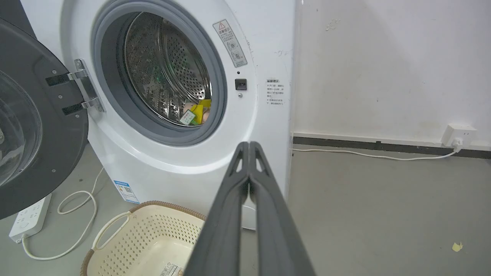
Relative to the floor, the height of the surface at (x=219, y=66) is 51.6 centimetres.
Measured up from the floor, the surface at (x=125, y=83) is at 46.8 centimetres.
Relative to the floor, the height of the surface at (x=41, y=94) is 49.6 centimetres.
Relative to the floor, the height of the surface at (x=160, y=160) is 26.1 centimetres.
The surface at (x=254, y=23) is 58.2 centimetres above the floor.
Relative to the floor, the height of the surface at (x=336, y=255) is 0.0 centimetres.
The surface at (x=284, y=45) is 55.0 centimetres above the floor.
